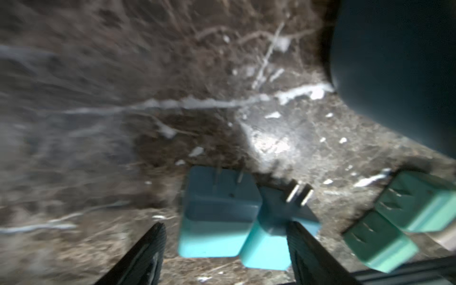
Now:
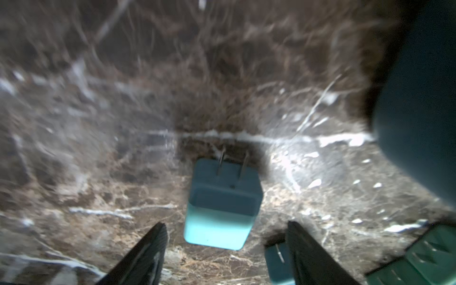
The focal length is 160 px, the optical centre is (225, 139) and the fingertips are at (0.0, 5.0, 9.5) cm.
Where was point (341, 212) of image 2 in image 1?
[312, 175]
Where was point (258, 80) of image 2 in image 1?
[195, 26]
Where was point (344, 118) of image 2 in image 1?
[301, 68]
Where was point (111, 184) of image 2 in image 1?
[33, 190]
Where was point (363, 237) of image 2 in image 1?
[336, 197]
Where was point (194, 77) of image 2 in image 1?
[109, 28]
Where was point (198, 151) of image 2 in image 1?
[139, 129]
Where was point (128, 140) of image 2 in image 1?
[38, 127]
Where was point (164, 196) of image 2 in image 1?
[109, 192]
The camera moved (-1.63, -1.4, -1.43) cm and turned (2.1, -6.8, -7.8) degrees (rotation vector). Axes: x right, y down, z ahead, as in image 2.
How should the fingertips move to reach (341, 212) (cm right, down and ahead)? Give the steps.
In image 1: (312, 175)
Lens distortion: small, but non-square pixels can throw off triangulation
Depth ≈ 12.1 cm
Right of the camera ≈ 8.8 cm
Down from the camera ≈ 5.2 cm
Offset = (right, down, depth) − fingertips = (8.8, 5.2, 12.1) − (0.0, 5.0, 9.5) = (8.8, 0.2, 2.6) cm
Between the fingers? no
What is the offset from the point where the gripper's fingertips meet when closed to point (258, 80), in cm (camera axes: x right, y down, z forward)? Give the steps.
In image 1: (195, 26)
Lens distortion: small
With the camera's turn undone = (195, 26) rotated by (-2.1, 6.8, 7.8) degrees = (229, 34)
Shift in y = 34 − 80 = -46 px
Pixels from centre = 34 − 139 = -105 px
Depth = (focal length × move down − pixels from centre × move ahead) / shift = (160 × (-1.4) − (-105) × (-1.43)) / (-46) = (-224 − 150.15) / (-46) = -374.15 / (-46) = 8.1 cm
Right of the camera ≈ 1.7 cm
Down from the camera ≈ -2.8 cm
Offset = (right, down, depth) − fingertips = (1.7, -2.8, 8.1) − (0.0, 5.0, 9.5) = (1.7, -7.8, -1.4) cm
Between the fingers? no
